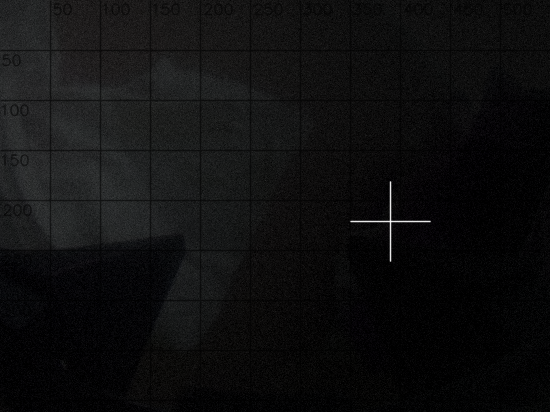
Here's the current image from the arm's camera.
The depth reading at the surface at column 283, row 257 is 24 centimeters.
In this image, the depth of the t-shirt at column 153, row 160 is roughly 21 centimeters.
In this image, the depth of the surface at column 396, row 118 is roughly 25 centimeters.
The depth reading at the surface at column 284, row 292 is 24 centimeters.
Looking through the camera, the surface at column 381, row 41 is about 24 centimeters away.
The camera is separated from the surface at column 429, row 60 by 26 centimeters.
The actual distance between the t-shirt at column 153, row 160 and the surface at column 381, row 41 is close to 28 centimeters.
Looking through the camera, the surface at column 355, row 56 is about 24 centimeters away.
